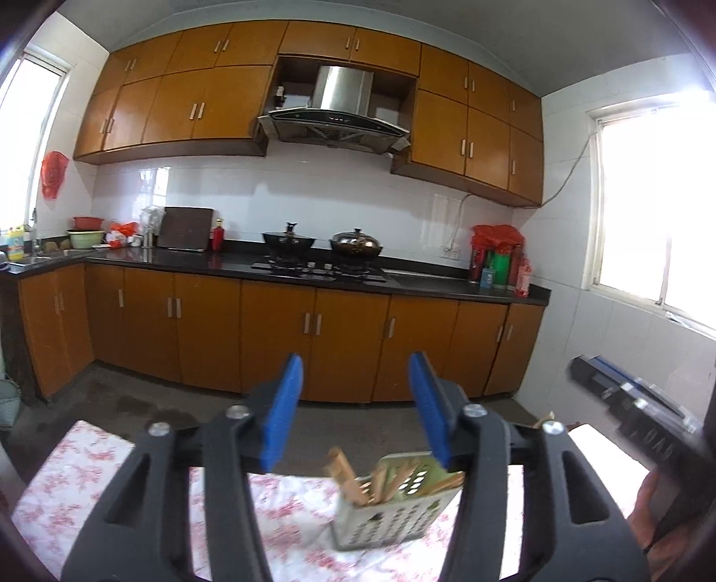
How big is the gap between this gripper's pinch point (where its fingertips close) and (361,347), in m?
1.356

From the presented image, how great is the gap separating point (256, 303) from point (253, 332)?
156 mm

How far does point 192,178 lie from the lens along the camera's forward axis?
64.02 inches

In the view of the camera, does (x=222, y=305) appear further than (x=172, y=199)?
No

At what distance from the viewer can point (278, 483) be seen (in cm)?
34.2

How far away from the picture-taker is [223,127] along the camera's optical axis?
49.54 inches

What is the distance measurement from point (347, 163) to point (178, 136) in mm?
1177

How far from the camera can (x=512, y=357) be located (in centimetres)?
166.5

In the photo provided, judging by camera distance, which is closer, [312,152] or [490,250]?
[312,152]

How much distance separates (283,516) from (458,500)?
10.96 inches

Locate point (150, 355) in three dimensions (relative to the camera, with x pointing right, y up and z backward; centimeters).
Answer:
(-122.7, -37.6, -127.1)

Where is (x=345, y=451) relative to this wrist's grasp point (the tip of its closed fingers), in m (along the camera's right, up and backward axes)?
(-0.053, -0.753, -1.068)

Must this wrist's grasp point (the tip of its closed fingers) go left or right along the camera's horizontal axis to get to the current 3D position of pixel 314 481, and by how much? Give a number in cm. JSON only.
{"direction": "left", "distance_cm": 6.8}

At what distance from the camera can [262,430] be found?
7.5 centimetres

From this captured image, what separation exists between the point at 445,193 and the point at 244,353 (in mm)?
1780

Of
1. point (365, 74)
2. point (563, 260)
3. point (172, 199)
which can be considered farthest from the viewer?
point (172, 199)

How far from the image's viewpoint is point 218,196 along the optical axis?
5.541ft

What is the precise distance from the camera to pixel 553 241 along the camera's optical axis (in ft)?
5.232

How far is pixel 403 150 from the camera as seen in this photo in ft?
5.231

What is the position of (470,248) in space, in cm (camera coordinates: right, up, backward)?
(92.2, 35.0, -206.4)

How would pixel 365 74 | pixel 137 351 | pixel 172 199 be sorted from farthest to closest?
pixel 172 199, pixel 365 74, pixel 137 351

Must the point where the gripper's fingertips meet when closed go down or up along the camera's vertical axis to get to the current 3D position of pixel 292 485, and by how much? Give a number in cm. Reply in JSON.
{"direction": "down", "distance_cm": 26.8}

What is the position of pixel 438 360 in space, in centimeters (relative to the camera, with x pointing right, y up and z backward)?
(49.3, -40.7, -156.2)

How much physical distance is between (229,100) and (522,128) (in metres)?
2.047

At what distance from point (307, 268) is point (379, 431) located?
38.84 inches

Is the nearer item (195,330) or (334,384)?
(195,330)

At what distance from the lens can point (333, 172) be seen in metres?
1.787
